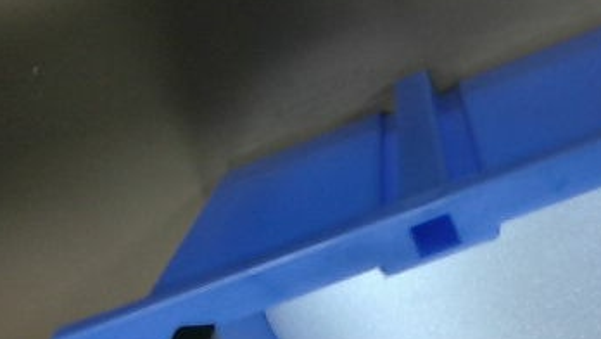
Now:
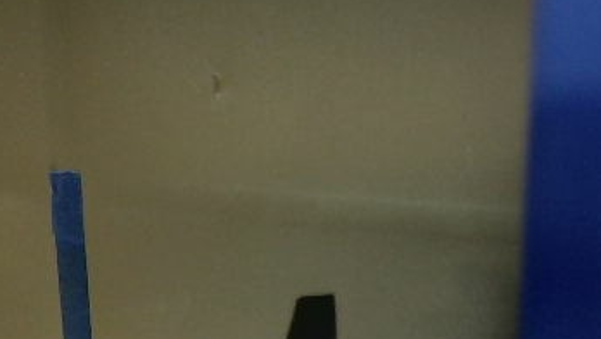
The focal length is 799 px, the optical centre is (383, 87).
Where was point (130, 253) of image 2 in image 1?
out of view
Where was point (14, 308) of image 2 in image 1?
out of view
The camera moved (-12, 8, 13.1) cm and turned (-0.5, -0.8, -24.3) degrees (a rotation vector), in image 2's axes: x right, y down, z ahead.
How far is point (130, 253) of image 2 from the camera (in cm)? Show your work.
Same point in image 1: out of view, so can't triangulate
Estimated depth ≈ 24.4 cm
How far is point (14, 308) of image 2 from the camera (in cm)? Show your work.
Same point in image 1: out of view, so can't triangulate
Estimated depth ≈ 25.4 cm
